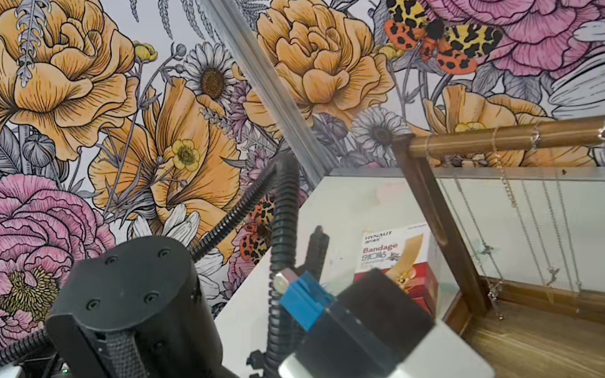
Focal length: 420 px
> Depth ordering question: the point at (189,204) in front of the point at (107,315) relative to the camera? Return a boolean.
False
> Check whether the point at (157,180) lies at a greater depth than the point at (556,108). Return a boolean.
True
> What's the length of the vector from the point at (107,315) to the point at (46,3), in centimetres?
About 67.4 centimetres
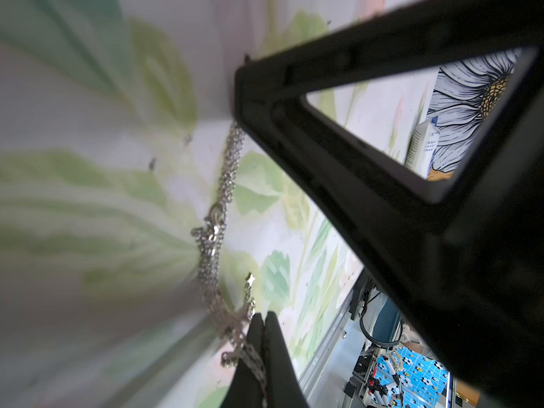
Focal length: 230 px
> Depth ordering question: the tiny star charm located at (250,279) in front of the point at (301,309) relative to the camera? Return a boolean.
True
> Check whether the point at (30,91) lies at a greater depth than the point at (191,240). Return a boolean.
False
> What's the length of the vector from the point at (197,380) to the tiny star charm located at (250,279), in centimetres?
About 4.1 centimetres
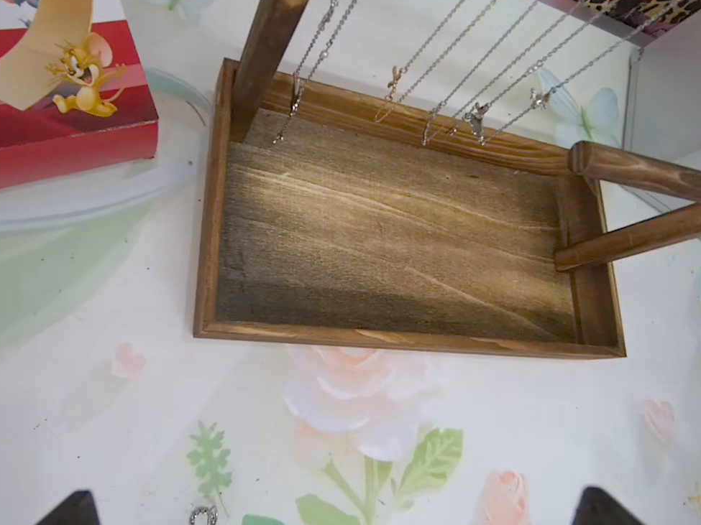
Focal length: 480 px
> Depth ordering question: the red-and-white bandage box located at (3,46) in front of the point at (318,429) relative to the camera? Return a boolean.
True
> Check whether the point at (684,49) lies at a greater depth than the point at (94,271). Return a boolean.
True
> What's the length of the vector from the point at (318,429) to the red-and-white bandage box located at (3,46), in centimetres?
About 24.8 centimetres
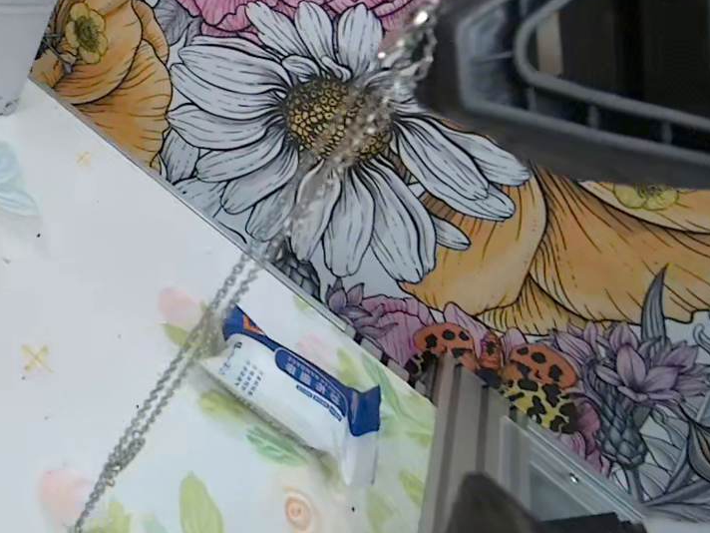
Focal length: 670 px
> Depth ordering question: the point at (580,350) in front of the point at (66,528) relative to the camera? Return a boolean.
False
> Check whether the point at (232,497) lies at a greater depth than the point at (536,376). Return a boolean.
False
> What's the length of the vector from the point at (536,376) to the point at (232,497), in centimetres?
About 37.0 centimetres
